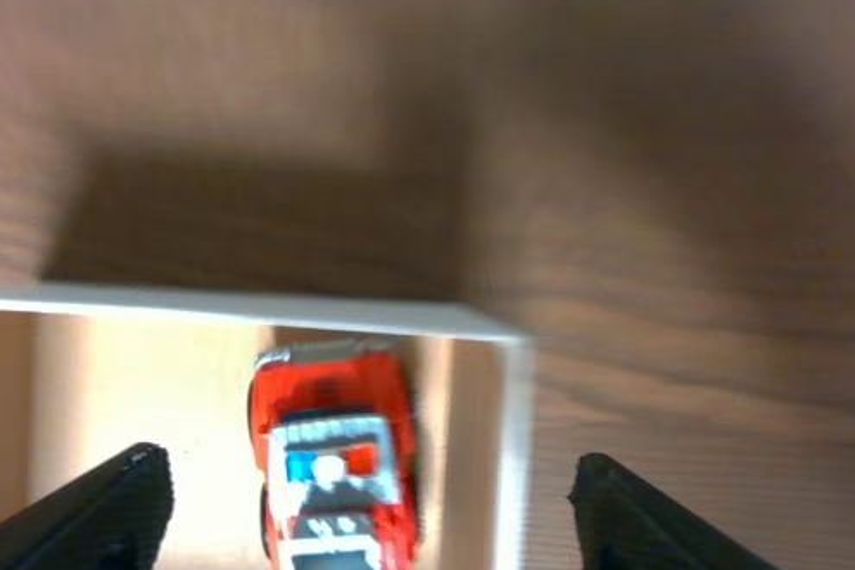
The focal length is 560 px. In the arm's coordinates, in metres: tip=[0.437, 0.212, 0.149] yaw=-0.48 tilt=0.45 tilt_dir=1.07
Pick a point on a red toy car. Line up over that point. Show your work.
Red toy car: at (329, 405)
Spot straight below the gripper: (366, 392)
Offset right in the image ~ -0.013 m
Offset up in the image ~ -0.005 m
Image right, in the arm's axes = (cos(yaw), sin(yaw)) = (cos(-0.48), sin(-0.48)) = (0.887, -0.462)
Image up, in the arm's axes = (-sin(yaw), cos(yaw)) = (0.462, 0.887)
Move = offset right * image right + offset up * image up = -0.013 * (0.887, -0.462) + (-0.005) * (0.462, 0.887) = (-0.014, 0.002) m
New position = tip + move = (0.437, 0.212) + (-0.014, 0.002) = (0.423, 0.214) m
Length of the move = sqrt((-0.014)**2 + 0.002**2) = 0.014 m
Lined up already (within 0.02 m)? 0.014 < 0.02, so yes
